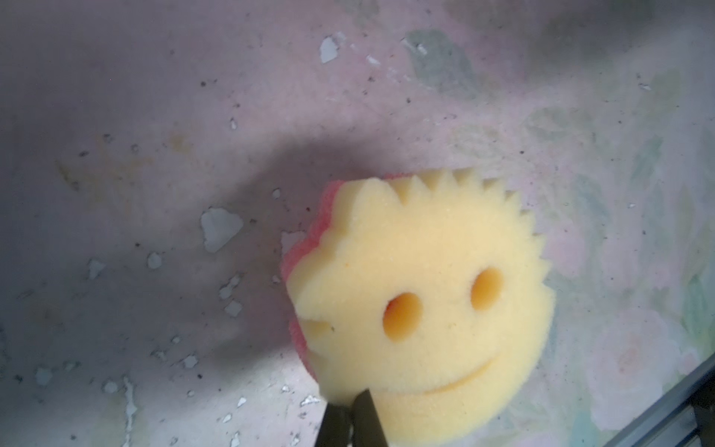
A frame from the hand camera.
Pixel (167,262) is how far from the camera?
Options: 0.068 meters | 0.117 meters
0.117 meters
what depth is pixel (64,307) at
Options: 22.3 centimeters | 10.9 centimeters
10.9 centimeters
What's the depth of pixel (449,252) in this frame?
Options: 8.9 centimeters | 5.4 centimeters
8.9 centimeters
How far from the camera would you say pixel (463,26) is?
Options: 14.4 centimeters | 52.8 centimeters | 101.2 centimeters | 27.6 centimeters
14.4 centimeters
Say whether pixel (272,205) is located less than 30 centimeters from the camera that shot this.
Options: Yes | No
Yes
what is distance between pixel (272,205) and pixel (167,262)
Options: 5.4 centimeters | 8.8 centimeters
5.4 centimeters
